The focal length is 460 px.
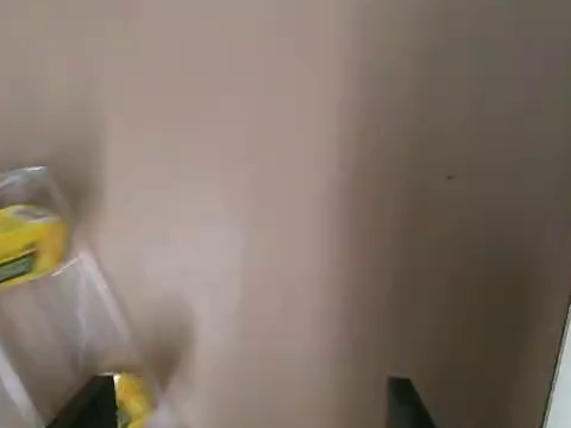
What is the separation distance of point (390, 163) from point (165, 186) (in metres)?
0.20

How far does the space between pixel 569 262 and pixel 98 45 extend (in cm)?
46.5

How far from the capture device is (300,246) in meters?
0.42

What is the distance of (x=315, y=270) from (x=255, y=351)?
9.9 cm

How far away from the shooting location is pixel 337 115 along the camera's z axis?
41.1 cm

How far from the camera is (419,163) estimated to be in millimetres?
412

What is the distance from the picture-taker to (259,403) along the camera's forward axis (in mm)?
445

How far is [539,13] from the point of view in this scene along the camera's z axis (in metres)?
0.39

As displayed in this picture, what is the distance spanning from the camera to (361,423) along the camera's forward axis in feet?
1.46

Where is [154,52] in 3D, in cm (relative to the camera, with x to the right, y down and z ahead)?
(-11.7, -14.3, 41.2)

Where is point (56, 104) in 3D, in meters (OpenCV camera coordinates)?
(-0.210, -0.101, 0.422)

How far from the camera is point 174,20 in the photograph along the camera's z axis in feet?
1.34

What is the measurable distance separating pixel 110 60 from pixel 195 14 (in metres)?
0.09

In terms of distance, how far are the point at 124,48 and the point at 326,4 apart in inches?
7.14

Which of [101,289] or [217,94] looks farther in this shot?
[101,289]

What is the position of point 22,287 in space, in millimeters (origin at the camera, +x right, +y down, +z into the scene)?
(-258, 72, 443)

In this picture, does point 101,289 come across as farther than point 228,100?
Yes

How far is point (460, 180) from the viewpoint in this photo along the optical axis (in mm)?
412

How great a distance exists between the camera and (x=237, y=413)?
448 millimetres

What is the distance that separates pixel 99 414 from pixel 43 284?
0.37 m
